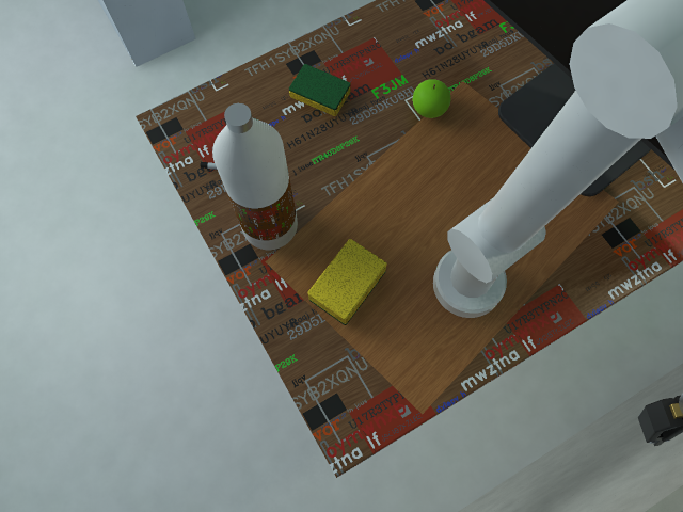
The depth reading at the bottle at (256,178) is 76.7cm.
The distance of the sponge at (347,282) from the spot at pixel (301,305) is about 8.3cm.
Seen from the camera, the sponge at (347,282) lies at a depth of 92.7cm.
